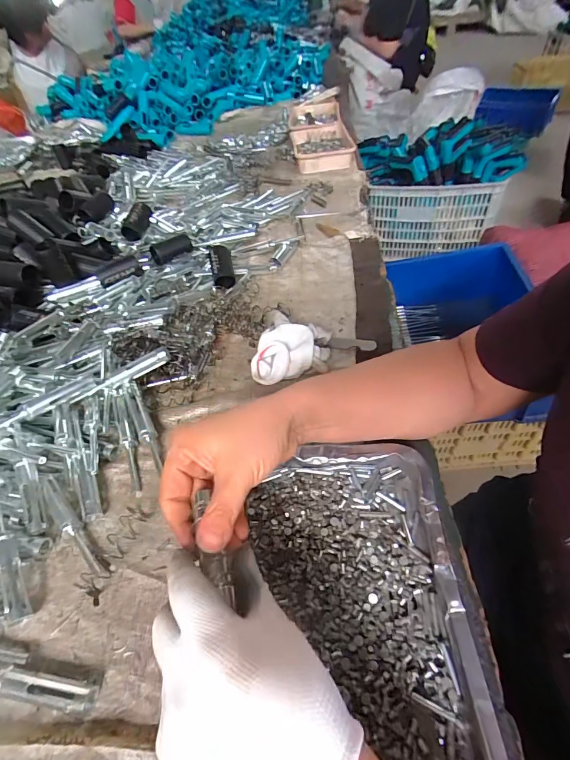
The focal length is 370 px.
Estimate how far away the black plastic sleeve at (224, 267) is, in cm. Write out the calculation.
Edge pixels: (217, 245), (226, 290)
Actual span ≈ 7.0 cm
Span in pixels = √((226 − 217)² + (290 − 245)²) = 46 px
Depth = focal length × actual span ÷ span in pixels = 370 × 7.0 ÷ 46 = 56.3 cm
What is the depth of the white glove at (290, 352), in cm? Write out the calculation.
Edge pixels: (253, 356), (329, 356)
Actual span ≈ 9.4 cm
Span in pixels = 329 − 253 = 76 px
Depth = focal length × actual span ÷ span in pixels = 370 × 9.4 ÷ 76 = 45.8 cm
